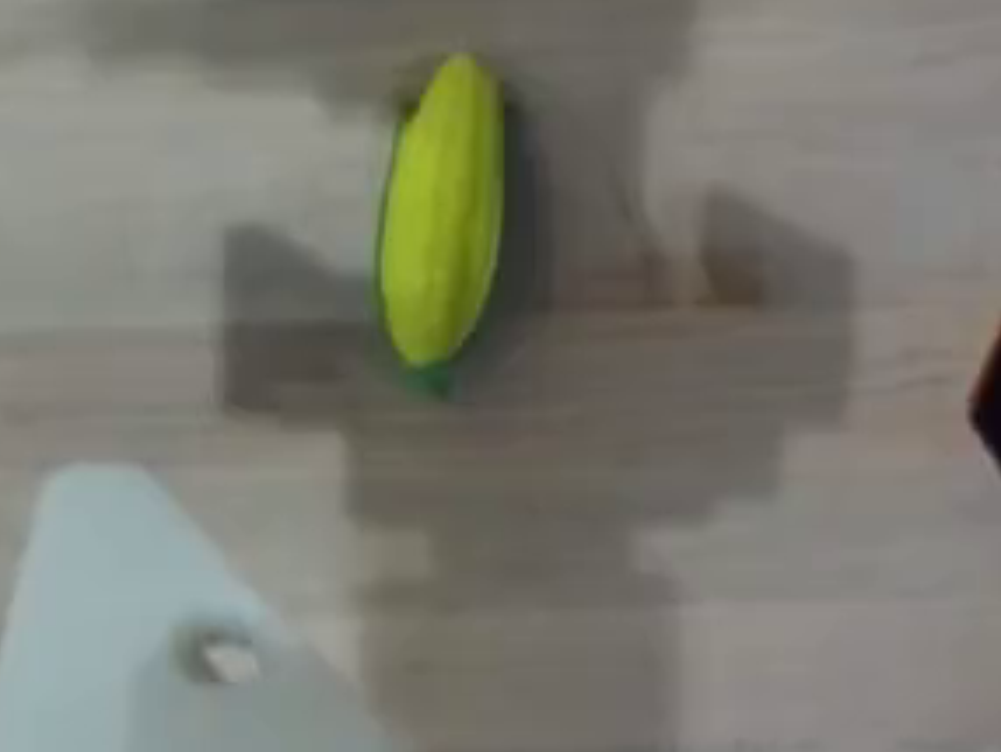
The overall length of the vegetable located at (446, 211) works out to nine centimetres.
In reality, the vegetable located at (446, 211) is three centimetres wide.
